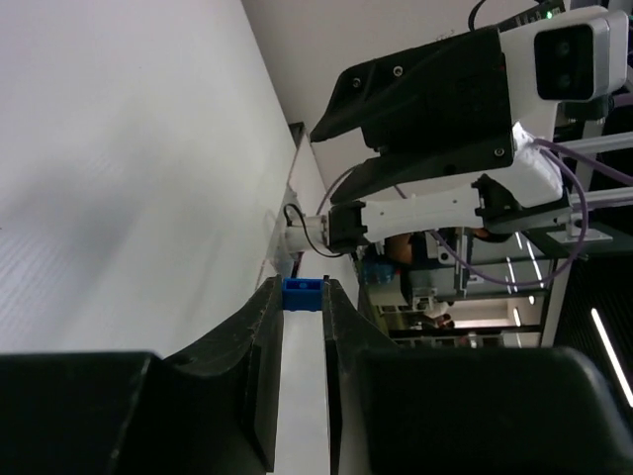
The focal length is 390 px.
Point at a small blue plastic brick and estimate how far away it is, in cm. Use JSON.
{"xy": [302, 294], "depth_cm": 14.2}
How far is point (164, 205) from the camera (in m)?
0.43
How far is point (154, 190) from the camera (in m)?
0.41
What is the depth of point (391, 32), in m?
0.75
